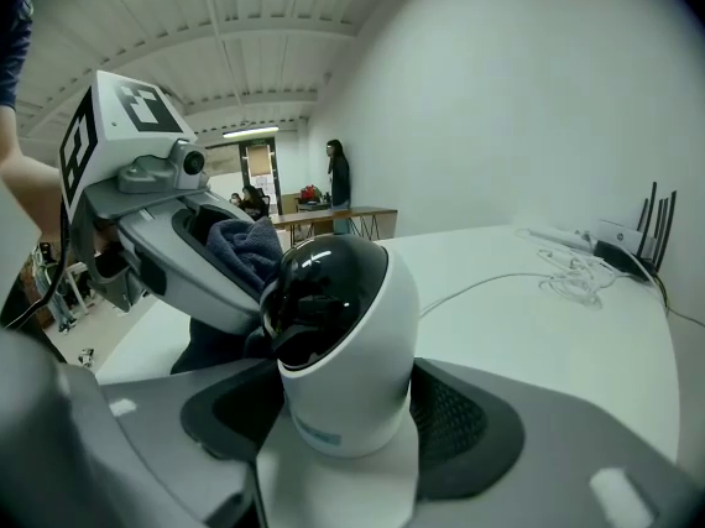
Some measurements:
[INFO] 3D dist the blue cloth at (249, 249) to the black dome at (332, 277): 3 inches
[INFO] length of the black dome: 2 inches
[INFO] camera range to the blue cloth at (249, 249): 4 inches
